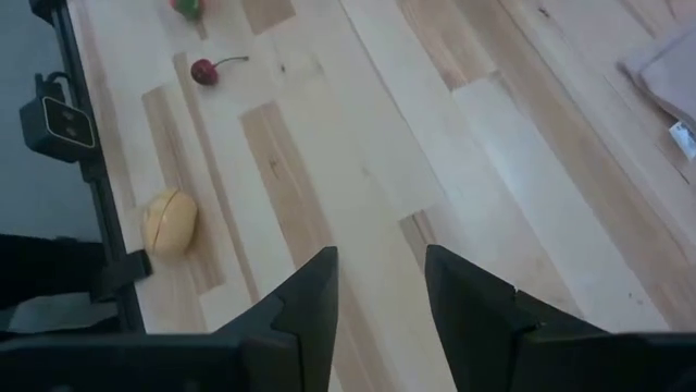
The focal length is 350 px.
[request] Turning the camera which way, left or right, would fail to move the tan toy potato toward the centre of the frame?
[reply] right
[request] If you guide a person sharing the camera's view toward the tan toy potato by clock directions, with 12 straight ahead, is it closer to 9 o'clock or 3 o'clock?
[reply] 9 o'clock
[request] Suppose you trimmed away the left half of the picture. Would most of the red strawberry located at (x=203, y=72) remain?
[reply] no
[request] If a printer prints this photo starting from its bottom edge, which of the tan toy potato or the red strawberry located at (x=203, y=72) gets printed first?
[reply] the tan toy potato
